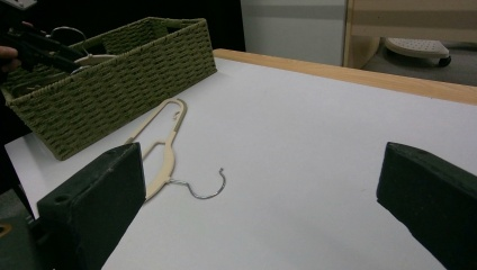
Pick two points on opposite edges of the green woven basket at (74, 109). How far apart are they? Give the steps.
Real span ≈ 36.7 cm
Edge pixels: (25, 121), (210, 41)
Span in the image = sqrt((210 - 25)^2 + (121 - 41)^2) = 202 px
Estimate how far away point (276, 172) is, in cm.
31.2
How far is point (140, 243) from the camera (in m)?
0.268
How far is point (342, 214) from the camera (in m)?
0.251
